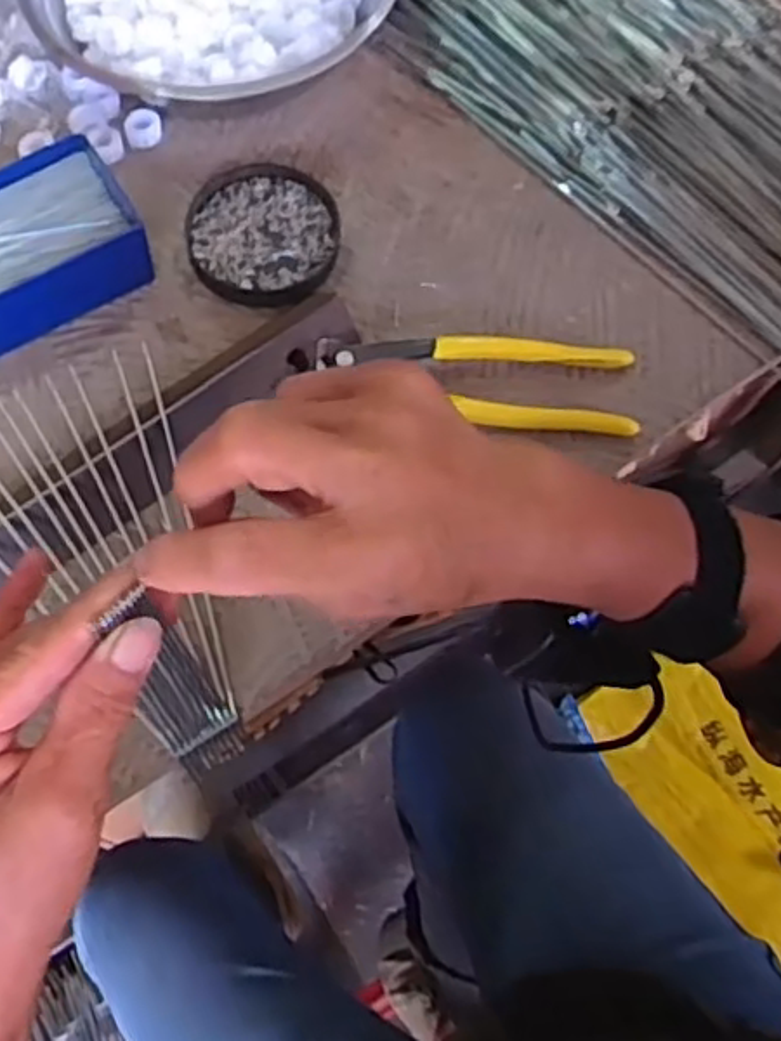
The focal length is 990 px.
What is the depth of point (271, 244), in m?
0.559
